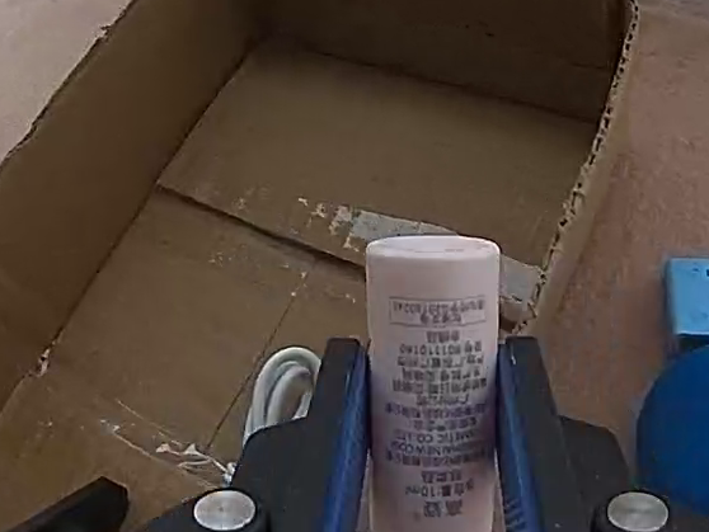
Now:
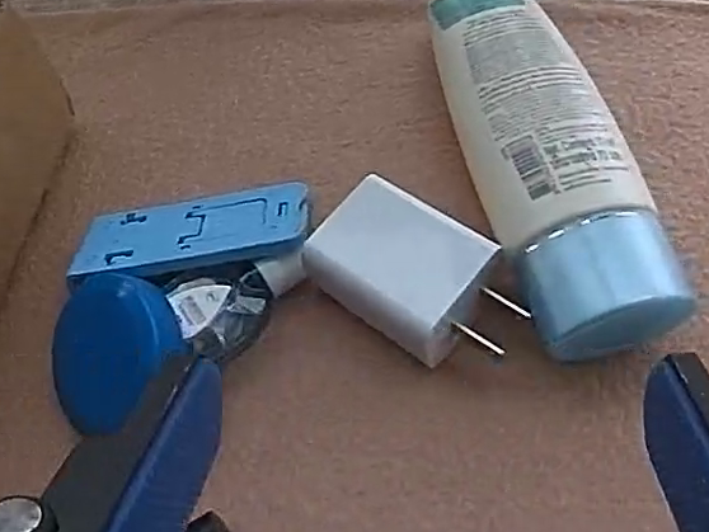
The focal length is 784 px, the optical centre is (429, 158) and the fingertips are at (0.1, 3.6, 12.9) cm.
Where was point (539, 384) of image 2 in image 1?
out of view
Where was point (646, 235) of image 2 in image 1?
out of view
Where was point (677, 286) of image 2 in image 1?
out of view
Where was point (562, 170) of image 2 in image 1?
out of view
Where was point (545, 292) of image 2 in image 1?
out of view
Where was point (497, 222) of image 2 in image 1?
out of view
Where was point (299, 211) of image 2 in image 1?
out of view
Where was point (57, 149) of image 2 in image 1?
[614, 164]
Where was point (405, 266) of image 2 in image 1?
out of view
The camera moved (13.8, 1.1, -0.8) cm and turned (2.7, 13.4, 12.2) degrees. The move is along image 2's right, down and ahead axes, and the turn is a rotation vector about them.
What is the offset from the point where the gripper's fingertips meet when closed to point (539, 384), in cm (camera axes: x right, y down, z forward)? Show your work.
Match in image 1: out of view, so can't triangulate
Depth ~ 20.5 cm
Right of the camera ~ 3.0 cm
Down from the camera ~ 6.1 cm
Offset = (right, down, depth) - fingertips = (3.0, 6.1, 20.5) - (0.1, 3.6, 12.9) = (2.9, 2.5, 7.6) cm
Between the fingers? no
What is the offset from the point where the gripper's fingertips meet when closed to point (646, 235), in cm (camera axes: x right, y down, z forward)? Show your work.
Match in image 1: out of view, so can't triangulate
Depth ~ 19.9 cm
Right of the camera ~ 5.7 cm
Down from the camera ~ 2.0 cm
Offset = (right, down, depth) - fingertips = (5.7, 2.0, 19.9) - (0.1, 3.6, 12.9) = (5.6, -1.6, 7.0) cm
Between the fingers? no
